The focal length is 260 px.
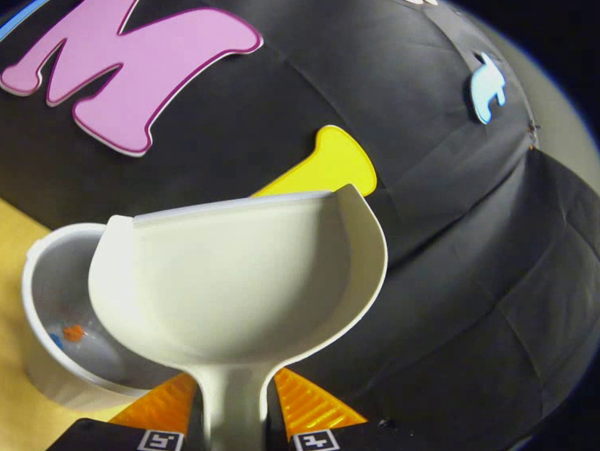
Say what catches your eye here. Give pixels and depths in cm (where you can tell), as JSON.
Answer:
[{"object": "dustpan", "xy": [239, 281], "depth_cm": 16.1}, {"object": "bin", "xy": [59, 338]}]

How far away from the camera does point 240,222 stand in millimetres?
181

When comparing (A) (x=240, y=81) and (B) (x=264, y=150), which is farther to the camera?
(B) (x=264, y=150)

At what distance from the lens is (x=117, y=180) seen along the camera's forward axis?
12.53 inches

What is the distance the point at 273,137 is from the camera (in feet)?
1.145

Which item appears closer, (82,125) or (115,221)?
(115,221)

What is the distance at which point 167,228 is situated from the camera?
17.4 centimetres

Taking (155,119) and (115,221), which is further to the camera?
(155,119)

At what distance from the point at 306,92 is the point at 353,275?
29.2cm

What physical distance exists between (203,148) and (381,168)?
0.289 m

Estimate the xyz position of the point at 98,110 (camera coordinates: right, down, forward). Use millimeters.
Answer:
(-256, -196, 239)

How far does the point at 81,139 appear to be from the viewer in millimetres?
253

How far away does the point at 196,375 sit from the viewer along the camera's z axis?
0.091m

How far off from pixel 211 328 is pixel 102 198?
34.5 cm

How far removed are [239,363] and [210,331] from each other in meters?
0.041

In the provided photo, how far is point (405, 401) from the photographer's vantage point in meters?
0.478

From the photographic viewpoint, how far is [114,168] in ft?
1.001

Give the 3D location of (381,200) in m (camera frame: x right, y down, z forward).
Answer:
(0.154, -0.055, 0.464)
